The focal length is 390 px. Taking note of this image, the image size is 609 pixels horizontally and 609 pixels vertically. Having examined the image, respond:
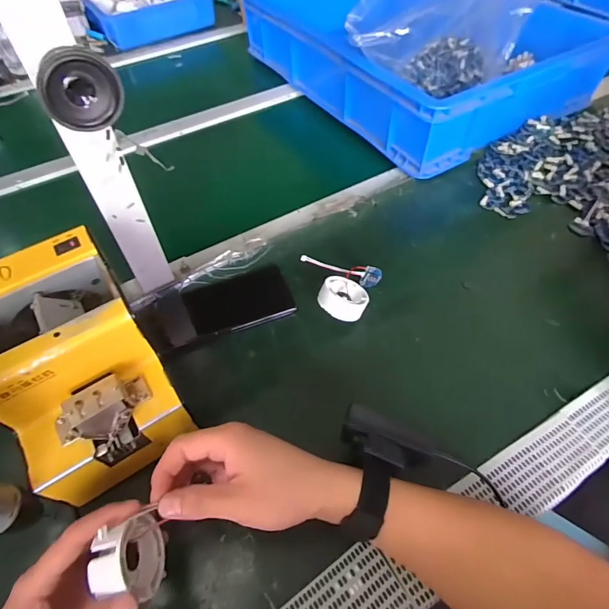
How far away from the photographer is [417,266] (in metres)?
0.506

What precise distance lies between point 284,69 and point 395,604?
86.3 centimetres

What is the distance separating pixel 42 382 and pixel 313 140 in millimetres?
789

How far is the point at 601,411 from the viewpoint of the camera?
40.5 cm

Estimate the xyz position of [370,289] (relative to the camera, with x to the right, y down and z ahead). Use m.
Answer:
(0.082, -0.020, 0.493)

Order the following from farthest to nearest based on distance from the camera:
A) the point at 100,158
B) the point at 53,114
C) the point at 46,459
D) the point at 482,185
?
the point at 482,185 > the point at 100,158 > the point at 46,459 > the point at 53,114

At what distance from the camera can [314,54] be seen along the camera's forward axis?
2.206ft

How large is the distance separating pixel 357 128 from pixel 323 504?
1.975 ft

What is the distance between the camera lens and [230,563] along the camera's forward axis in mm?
332

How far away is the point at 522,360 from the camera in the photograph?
0.437 metres

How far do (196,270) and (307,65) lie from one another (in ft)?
1.553

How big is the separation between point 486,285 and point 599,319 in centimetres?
13.5

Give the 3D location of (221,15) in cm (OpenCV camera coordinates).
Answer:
(-21.6, -75.4, 100.5)

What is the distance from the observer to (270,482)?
284 mm

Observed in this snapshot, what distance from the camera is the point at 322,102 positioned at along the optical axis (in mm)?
731

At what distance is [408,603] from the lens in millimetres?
314

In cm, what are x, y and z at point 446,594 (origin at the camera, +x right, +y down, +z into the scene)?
(10.1, 20.8, 28.8)

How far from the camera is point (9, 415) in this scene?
29.6 cm

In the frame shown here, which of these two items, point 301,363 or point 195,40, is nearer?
point 301,363

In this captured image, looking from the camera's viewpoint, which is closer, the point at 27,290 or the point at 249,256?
the point at 27,290

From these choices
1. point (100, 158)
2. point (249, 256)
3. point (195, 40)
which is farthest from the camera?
point (195, 40)

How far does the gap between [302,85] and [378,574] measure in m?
0.793

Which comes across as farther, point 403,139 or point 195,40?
point 195,40
